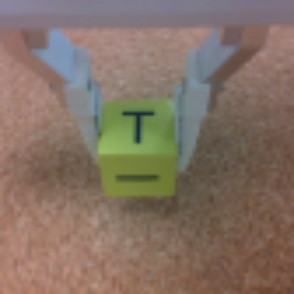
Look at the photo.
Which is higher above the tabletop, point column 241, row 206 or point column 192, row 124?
point column 192, row 124

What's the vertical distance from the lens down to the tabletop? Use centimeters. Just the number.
18.6

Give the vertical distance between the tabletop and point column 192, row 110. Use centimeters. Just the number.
7.7

